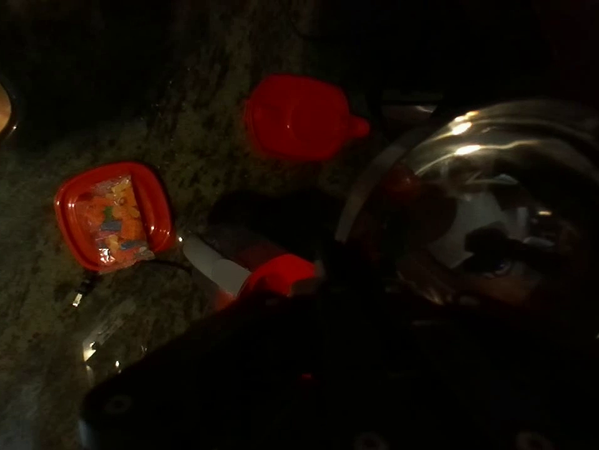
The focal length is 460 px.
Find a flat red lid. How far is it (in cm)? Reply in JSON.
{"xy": [298, 119], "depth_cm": 76.0}
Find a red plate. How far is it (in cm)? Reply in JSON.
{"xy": [158, 212], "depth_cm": 70.9}
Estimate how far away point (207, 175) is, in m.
0.74
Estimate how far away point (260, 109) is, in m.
0.74
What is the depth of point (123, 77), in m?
0.66
